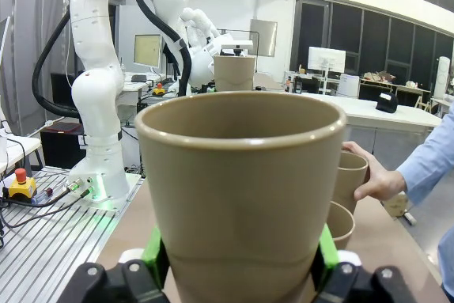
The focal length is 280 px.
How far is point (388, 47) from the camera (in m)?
5.75
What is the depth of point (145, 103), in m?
2.44
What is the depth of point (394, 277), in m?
0.09
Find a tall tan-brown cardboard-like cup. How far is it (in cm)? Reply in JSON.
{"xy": [240, 172], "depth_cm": 8.2}
